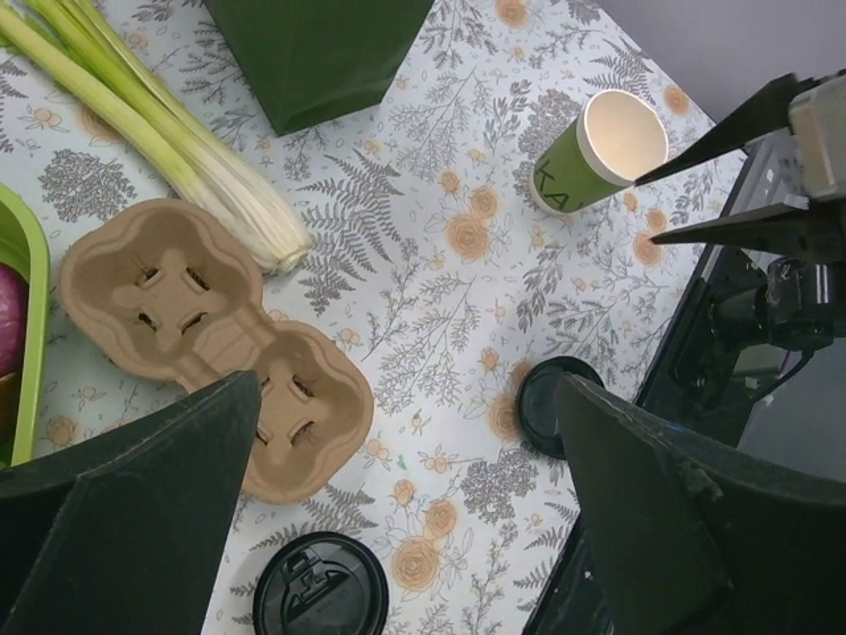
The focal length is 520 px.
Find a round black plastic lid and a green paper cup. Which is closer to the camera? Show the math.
Round black plastic lid: pixel (324, 585), depth ~ 36.4 cm
Green paper cup: pixel (615, 142), depth ~ 45.6 cm
Comparison: 36.4 < 45.6
Closer to the camera: round black plastic lid
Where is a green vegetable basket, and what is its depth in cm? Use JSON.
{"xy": [21, 224], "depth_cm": 29.5}
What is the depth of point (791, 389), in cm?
60.8
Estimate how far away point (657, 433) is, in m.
0.10
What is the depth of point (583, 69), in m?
0.59
